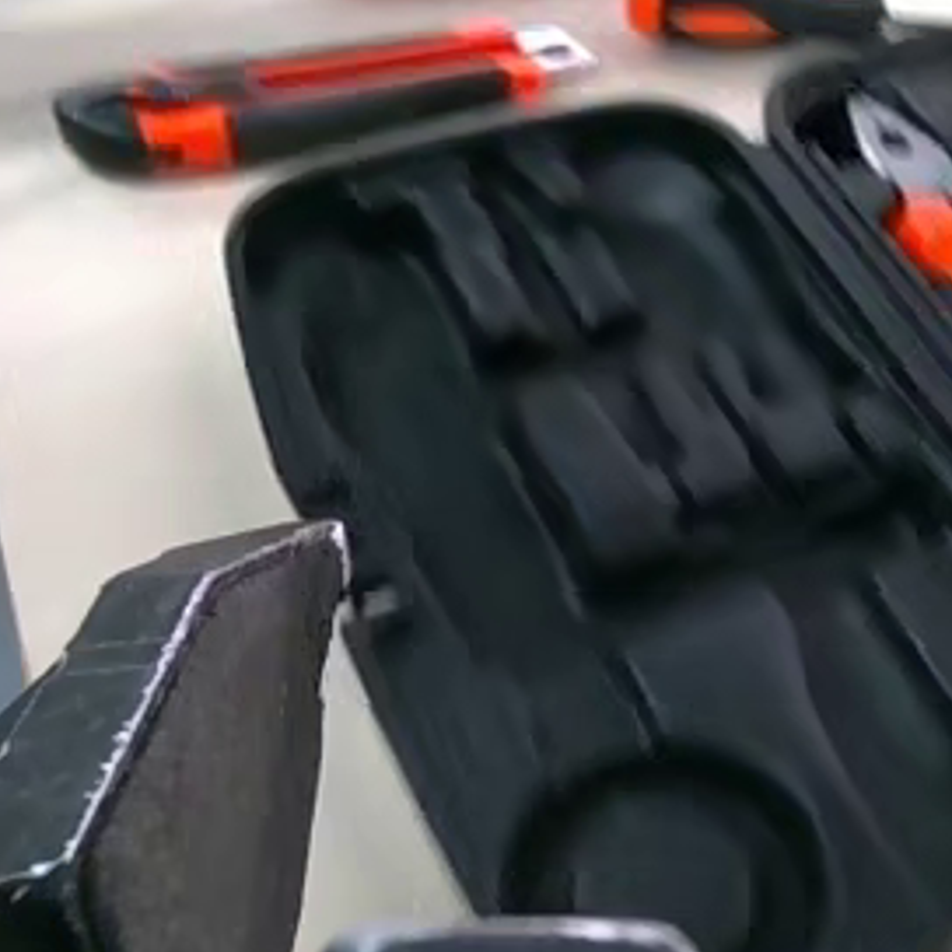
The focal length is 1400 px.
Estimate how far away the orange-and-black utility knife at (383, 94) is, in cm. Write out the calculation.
Physical size ≈ 15.0 cm
Edge pixels: (64, 137), (585, 68)
Size in the image = √((585 − 64)² + (137 − 68)²) = 526 px
Depth = focal length × physical size ÷ size in the image = 1400 × 15.0 ÷ 526 = 39.9 cm
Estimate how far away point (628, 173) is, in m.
0.372
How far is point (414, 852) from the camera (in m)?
0.260
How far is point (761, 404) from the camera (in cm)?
31.9
